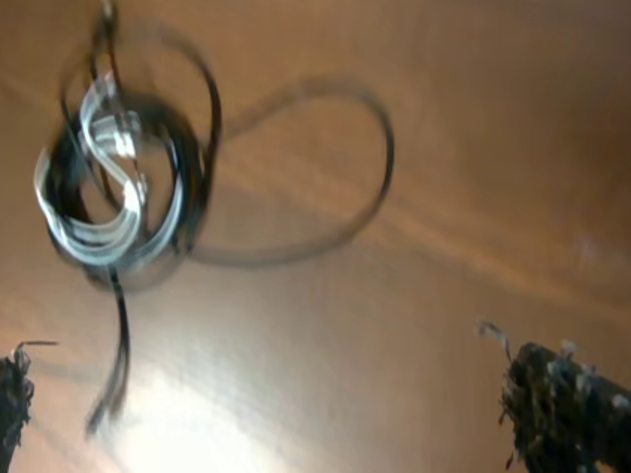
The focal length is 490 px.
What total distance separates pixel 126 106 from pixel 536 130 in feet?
1.05

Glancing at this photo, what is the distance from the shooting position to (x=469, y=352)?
1.176 ft

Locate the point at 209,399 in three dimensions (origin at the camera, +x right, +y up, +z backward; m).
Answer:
(-0.082, -0.125, -0.368)

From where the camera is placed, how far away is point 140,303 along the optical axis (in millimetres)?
377

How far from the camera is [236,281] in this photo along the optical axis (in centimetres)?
37.3

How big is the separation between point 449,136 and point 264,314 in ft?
0.63

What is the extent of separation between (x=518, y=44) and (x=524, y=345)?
0.22 meters

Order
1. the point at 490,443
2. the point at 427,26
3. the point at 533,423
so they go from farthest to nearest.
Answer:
the point at 427,26, the point at 490,443, the point at 533,423

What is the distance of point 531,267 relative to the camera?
0.36m

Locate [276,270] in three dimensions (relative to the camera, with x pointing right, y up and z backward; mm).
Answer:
(-31, -26, -372)

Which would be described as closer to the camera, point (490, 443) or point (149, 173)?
point (490, 443)

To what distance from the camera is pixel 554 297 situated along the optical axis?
358mm

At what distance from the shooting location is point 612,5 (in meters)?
0.37

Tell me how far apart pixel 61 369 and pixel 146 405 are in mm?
80

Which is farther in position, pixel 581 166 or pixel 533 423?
pixel 581 166

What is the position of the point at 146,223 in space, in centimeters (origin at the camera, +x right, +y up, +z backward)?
(-13.8, 1.1, -38.3)

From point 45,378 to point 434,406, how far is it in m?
0.31

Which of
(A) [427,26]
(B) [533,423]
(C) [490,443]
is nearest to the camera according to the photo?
(B) [533,423]

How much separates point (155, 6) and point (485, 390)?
1.310 ft

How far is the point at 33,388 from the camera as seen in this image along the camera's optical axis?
37.7 centimetres

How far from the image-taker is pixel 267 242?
0.37 meters

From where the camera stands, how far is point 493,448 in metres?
0.35

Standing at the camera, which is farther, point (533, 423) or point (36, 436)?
point (36, 436)
